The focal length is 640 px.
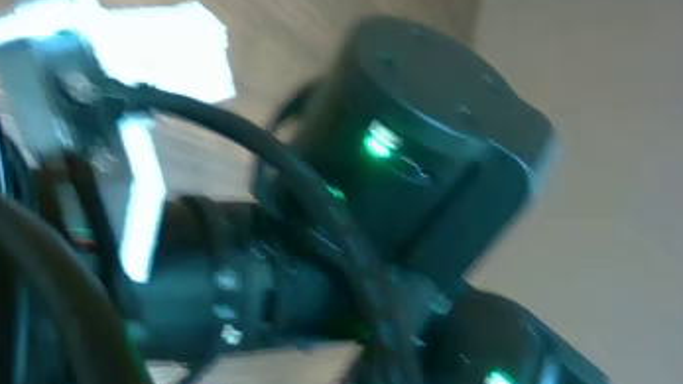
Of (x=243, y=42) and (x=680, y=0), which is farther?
(x=680, y=0)

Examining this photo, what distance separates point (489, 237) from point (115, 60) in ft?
0.36

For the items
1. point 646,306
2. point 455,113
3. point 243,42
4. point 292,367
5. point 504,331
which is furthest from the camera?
point 646,306

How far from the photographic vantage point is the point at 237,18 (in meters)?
0.44

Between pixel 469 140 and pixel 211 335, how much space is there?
0.311 ft

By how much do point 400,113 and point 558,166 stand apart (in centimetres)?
77.7

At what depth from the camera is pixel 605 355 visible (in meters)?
0.84

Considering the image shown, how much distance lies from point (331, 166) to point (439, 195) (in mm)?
30

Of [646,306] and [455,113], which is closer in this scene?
[455,113]

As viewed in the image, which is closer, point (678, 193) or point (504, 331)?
point (504, 331)

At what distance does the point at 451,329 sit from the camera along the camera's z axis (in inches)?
9.01

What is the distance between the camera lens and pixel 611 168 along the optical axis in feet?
2.87

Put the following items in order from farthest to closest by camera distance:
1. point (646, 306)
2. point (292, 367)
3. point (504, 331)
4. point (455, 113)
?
1. point (646, 306)
2. point (292, 367)
3. point (504, 331)
4. point (455, 113)

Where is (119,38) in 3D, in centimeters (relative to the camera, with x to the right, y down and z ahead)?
(-5.1, -3.5, 14.1)

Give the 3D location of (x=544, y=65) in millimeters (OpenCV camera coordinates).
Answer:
(269, -171, 928)

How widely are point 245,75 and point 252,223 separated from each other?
0.28m

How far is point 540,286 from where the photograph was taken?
87.8 centimetres

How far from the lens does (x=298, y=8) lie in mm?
518

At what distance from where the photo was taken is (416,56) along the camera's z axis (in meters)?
0.18

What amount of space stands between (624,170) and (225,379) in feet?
1.99

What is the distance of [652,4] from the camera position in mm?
891

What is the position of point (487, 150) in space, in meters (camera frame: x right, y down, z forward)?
(0.036, -0.011, 0.171)

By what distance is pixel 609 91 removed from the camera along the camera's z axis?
0.89 meters
